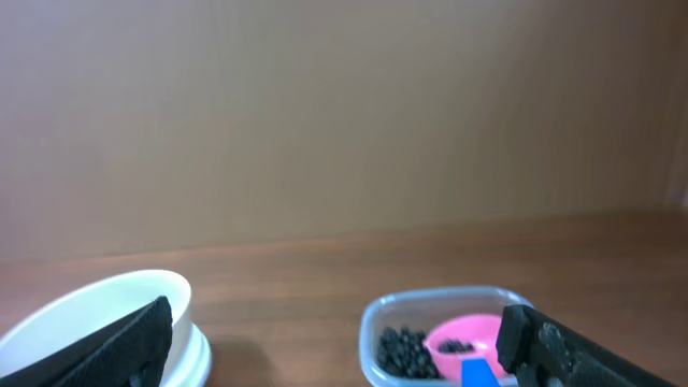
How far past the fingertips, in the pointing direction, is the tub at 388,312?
19.6cm.
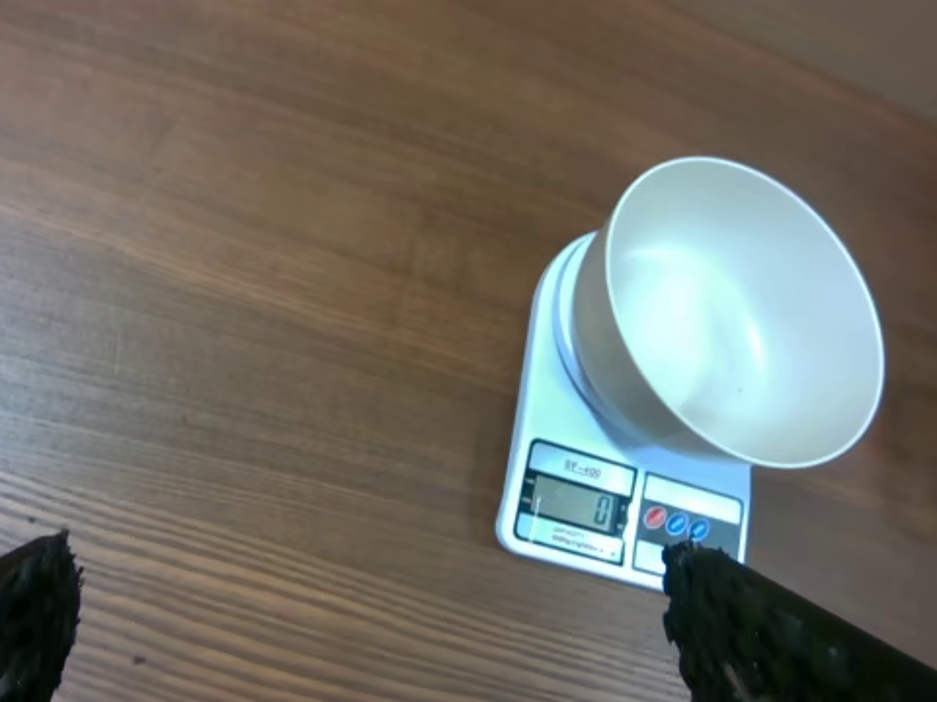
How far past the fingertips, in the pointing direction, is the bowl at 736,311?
29.2cm.
